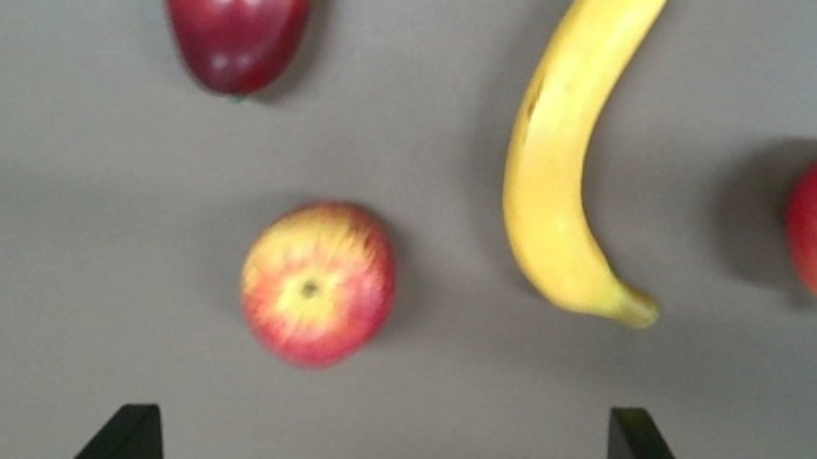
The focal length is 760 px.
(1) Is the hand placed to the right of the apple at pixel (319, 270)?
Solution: Yes
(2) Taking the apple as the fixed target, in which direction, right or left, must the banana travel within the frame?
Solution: Left
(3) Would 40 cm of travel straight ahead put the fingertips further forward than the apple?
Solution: Yes
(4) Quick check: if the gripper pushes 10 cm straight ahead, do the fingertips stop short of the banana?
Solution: Yes
